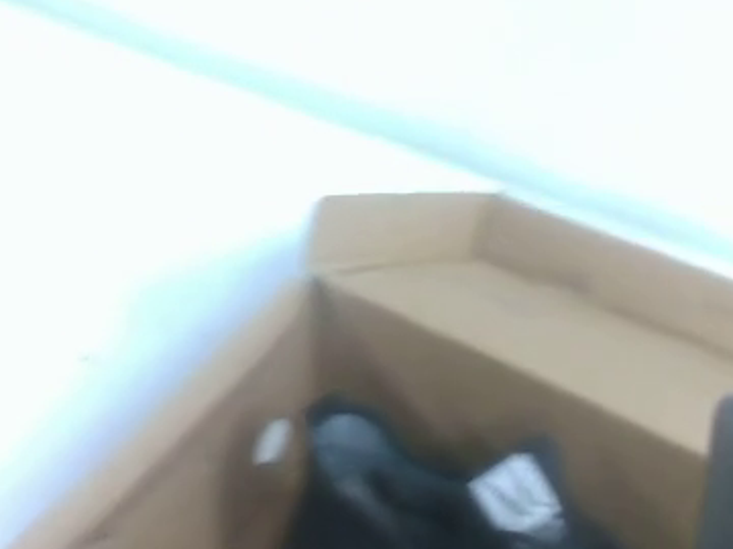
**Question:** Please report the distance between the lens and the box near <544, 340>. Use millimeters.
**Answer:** The camera is 567mm from the box near <544, 340>.

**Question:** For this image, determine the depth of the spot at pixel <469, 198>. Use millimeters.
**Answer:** Close to 682mm.

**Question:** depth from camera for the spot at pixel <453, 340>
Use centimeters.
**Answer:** 54.8cm, roughly.

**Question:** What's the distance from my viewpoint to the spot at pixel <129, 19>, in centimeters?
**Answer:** Roughly 99.1cm from the viewpoint.

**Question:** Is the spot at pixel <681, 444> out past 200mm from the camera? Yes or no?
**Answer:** Yes.

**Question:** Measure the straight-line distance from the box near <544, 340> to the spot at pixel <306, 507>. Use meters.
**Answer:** 0.133m or so.

